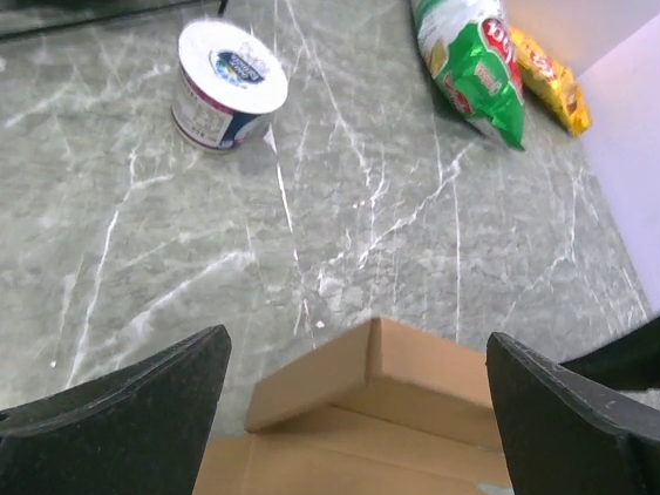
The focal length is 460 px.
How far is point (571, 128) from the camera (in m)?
0.745
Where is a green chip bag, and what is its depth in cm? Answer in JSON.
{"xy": [467, 49], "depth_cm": 46.9}
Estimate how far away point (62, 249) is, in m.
0.259
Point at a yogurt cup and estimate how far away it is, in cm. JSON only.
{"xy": [232, 85], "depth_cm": 29.2}
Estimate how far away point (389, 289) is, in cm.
39.4
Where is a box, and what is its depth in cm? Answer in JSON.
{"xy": [368, 452], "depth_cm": 32.3}
